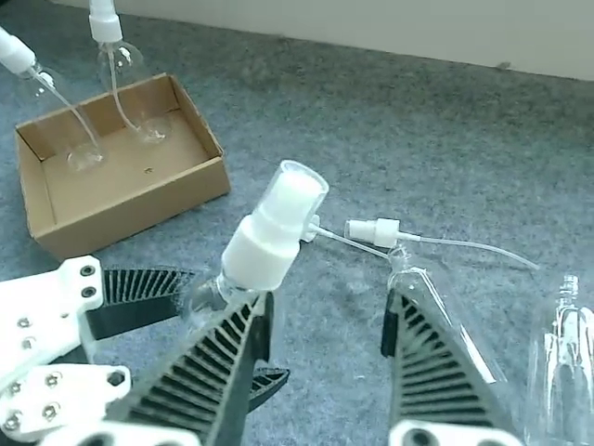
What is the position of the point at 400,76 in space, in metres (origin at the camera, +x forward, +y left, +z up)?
(0.462, -0.102, 0.162)

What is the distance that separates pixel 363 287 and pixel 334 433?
10.2 cm

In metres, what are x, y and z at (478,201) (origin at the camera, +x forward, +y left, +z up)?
(0.355, -0.144, 0.019)

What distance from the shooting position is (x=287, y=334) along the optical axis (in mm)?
296

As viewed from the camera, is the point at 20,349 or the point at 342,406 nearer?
the point at 20,349

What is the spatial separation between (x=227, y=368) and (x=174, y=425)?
0.02 meters

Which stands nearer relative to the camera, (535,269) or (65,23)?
(535,269)

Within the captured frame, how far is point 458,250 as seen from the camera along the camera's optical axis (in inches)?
12.89

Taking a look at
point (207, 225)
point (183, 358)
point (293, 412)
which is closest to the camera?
point (183, 358)

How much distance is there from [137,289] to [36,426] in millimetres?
61

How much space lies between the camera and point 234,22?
1.787ft

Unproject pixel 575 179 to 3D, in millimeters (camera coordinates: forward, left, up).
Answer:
(362, -231, 38)

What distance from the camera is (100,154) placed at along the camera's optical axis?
0.41 meters

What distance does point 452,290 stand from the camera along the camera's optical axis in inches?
12.12

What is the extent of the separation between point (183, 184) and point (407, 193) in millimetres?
190

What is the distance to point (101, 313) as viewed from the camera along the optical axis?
162 millimetres

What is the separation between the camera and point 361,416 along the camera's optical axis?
26.2 cm

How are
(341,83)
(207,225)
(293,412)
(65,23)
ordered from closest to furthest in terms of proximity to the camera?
1. (293,412)
2. (207,225)
3. (341,83)
4. (65,23)

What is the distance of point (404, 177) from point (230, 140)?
0.17 meters

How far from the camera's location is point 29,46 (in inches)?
21.82

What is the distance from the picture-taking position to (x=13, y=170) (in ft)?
1.36

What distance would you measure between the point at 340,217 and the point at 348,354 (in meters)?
0.12
